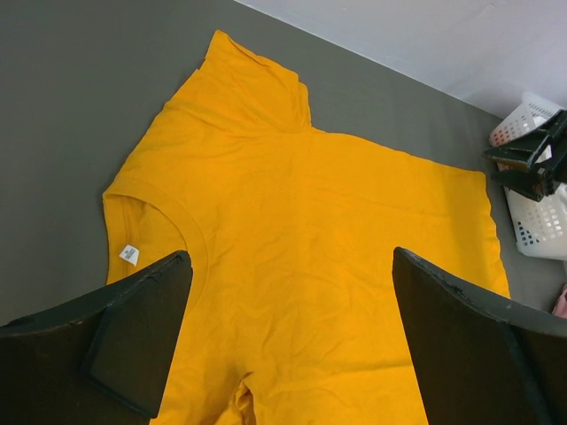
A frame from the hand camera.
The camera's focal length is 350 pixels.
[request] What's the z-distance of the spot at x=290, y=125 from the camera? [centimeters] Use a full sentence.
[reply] Seen from the camera, the spot at x=290, y=125 lies at a depth of 48.7 cm.
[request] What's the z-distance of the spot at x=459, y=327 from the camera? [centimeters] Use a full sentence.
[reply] Seen from the camera, the spot at x=459, y=327 lies at a depth of 8.8 cm.
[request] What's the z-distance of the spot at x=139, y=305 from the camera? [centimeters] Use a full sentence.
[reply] Seen from the camera, the spot at x=139, y=305 lies at a depth of 10.0 cm.
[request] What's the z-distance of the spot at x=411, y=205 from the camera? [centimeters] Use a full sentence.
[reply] Seen from the camera, the spot at x=411, y=205 lies at a depth of 55.8 cm.
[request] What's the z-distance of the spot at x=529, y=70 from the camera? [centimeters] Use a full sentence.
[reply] Seen from the camera, the spot at x=529, y=70 lies at a depth of 66.7 cm.
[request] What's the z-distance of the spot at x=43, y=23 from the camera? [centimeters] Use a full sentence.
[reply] Seen from the camera, the spot at x=43, y=23 lies at a depth of 37.0 cm.
